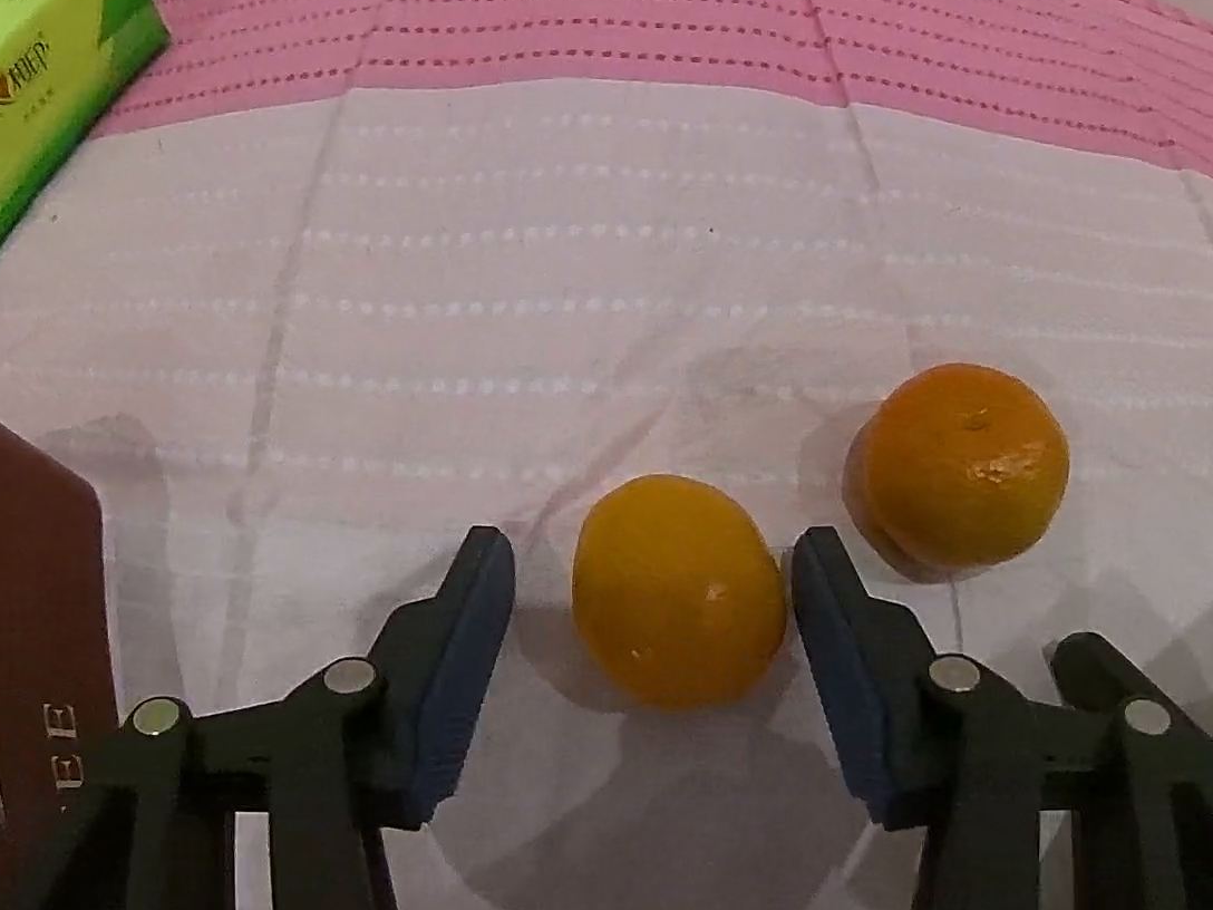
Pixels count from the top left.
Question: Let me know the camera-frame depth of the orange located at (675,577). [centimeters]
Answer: 9.6 cm

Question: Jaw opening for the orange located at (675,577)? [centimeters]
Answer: 3.3 cm

